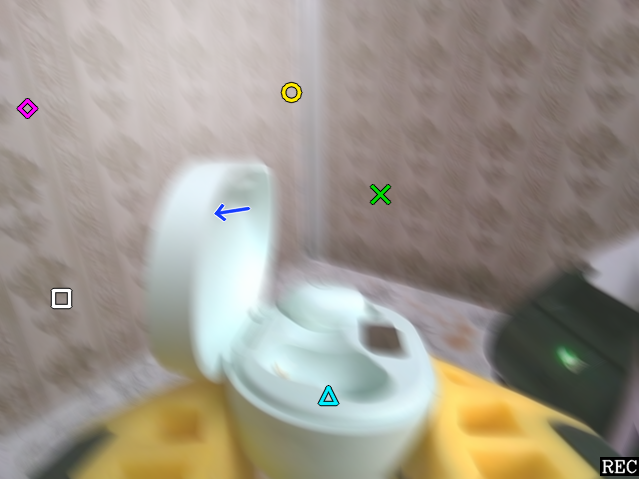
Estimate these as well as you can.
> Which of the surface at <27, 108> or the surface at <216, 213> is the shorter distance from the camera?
The surface at <216, 213> is nearer.
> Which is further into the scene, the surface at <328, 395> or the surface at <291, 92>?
The surface at <291, 92>, by depth.
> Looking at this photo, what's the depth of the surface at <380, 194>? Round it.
It's roughly 84 cm from the lens.
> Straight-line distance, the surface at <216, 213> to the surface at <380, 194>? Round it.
About 78 cm.
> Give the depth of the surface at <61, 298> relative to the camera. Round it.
It's 53 cm away.
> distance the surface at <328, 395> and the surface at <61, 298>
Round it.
Somewhere around 59 cm.
